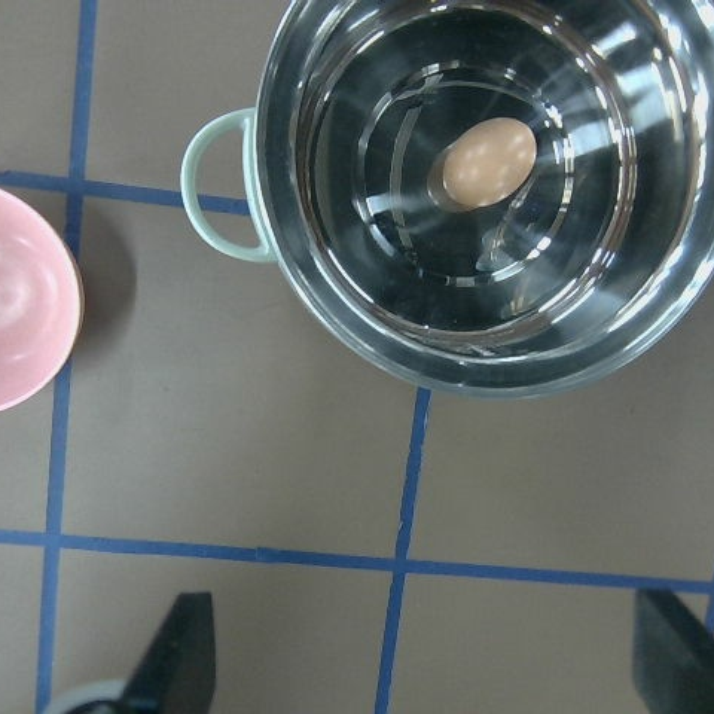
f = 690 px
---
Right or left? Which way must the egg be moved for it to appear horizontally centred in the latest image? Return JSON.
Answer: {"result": "left"}
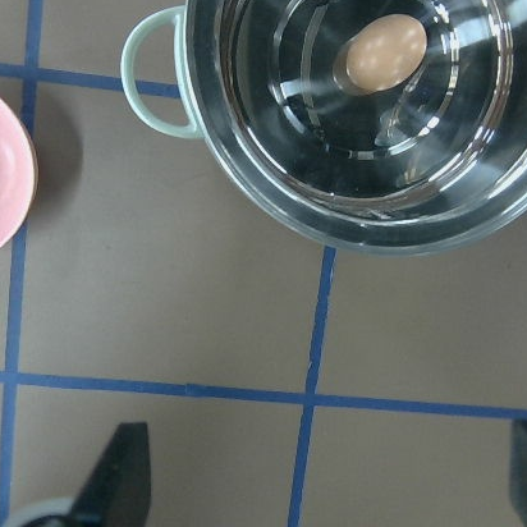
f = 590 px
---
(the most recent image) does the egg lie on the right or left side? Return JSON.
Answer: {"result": "right"}
